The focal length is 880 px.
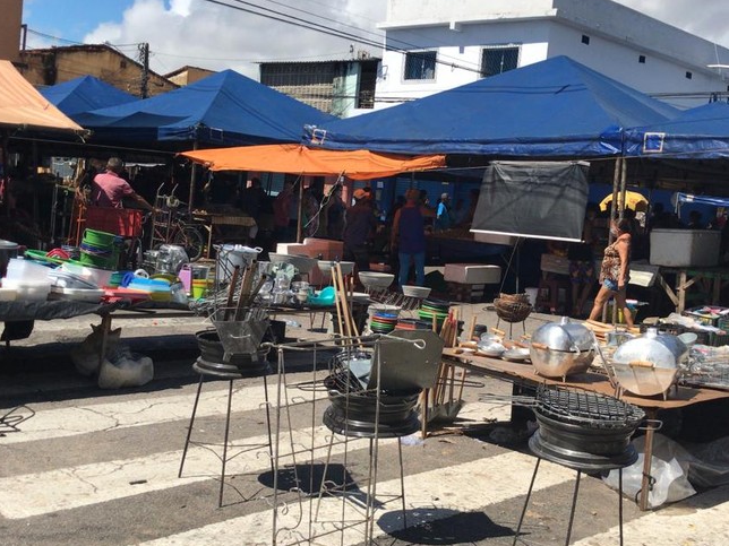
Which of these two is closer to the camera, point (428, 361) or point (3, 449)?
point (428, 361)

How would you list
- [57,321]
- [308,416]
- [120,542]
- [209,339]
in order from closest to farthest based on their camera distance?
[120,542], [209,339], [308,416], [57,321]

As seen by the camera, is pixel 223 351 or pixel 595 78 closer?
pixel 223 351

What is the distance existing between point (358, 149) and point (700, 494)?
1132 cm

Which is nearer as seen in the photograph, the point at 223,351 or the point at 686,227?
the point at 223,351

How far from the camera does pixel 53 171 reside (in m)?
30.8

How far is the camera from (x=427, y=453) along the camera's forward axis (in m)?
6.81

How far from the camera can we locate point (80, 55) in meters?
39.8

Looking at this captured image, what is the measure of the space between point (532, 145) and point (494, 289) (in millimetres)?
3748

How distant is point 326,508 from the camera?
554 centimetres

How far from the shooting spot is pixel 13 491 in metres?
5.36

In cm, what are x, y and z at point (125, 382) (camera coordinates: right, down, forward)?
(-224, 102, 814)

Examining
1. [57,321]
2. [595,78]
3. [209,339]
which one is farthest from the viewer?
[595,78]

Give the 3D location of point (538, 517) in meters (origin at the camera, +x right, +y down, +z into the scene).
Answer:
(1.12, 1.57, 5.65)

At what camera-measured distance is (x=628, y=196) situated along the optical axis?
23.0 meters

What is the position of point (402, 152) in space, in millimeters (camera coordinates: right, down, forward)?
(688, -2203, 15981)

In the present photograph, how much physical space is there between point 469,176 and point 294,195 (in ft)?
16.4

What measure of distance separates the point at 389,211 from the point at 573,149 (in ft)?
23.9

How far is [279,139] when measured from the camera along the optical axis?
1914 centimetres

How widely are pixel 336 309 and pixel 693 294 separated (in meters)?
8.87

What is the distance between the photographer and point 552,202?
14212mm

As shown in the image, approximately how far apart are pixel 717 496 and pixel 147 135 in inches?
577

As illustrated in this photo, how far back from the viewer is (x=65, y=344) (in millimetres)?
9602
